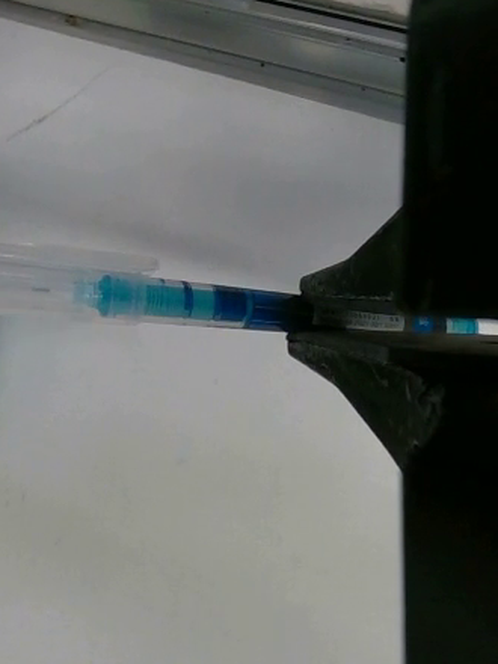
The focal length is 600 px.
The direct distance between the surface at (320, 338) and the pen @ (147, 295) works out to 1.5 inches.
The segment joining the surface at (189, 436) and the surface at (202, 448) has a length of 0.5 inches.
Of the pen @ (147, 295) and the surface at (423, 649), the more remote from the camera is the pen @ (147, 295).
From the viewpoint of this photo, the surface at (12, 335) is 16.7 inches away.
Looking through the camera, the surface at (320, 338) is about 4.9 inches away.
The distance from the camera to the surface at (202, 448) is 15.6 inches.
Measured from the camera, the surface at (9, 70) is 16.6 inches away.
